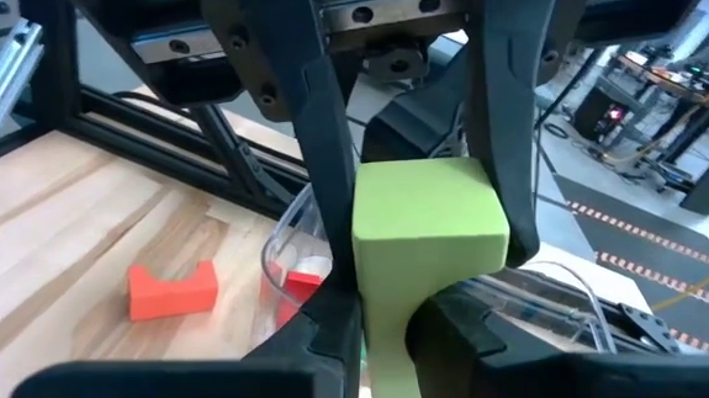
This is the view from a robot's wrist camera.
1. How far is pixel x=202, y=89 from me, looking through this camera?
15 centimeters.
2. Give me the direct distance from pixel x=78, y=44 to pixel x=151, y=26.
33 centimeters.
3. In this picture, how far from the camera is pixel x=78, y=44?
38 centimeters.
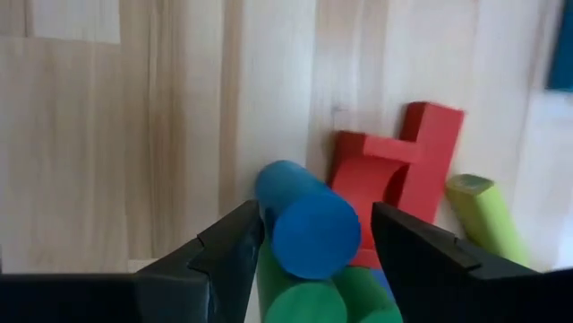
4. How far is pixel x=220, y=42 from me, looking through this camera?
13 centimeters.
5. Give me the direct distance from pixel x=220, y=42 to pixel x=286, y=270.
10 centimeters.
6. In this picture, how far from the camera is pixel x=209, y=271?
6 centimeters.
